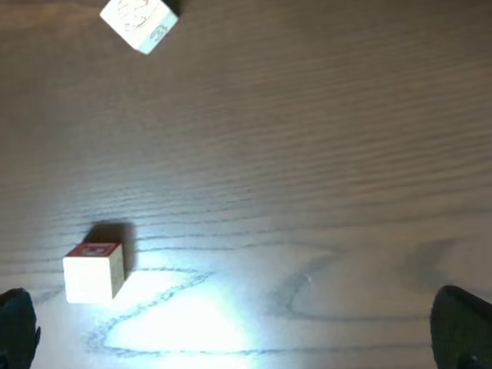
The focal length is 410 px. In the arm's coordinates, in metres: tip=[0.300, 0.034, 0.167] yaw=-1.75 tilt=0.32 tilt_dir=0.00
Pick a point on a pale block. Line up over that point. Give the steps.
Pale block: at (95, 260)
Going straight down, the gripper lands at: (244, 190)
Error right in the image ≈ -0.091 m
Error up in the image ≈ -0.040 m
Image right, in the arm's axes = (cos(yaw), sin(yaw)) = (cos(-1.75), sin(-1.75)) = (-0.178, -0.984)
Image up, in the arm's axes = (-sin(yaw), cos(yaw)) = (0.984, -0.178)
Move = error right * image right + error up * image up = -0.091 * (-0.178, -0.984) + (-0.040) * (0.984, -0.178) = (-0.023, 0.097) m
Target = tip + move = (0.300, 0.034) + (-0.023, 0.097) = (0.277, 0.131) m
Length of the move = sqrt((-0.023)^2 + 0.097^2) = 0.100 m
Lined up before moving (within 0.02 m)? 0.100 >= 0.02, so no
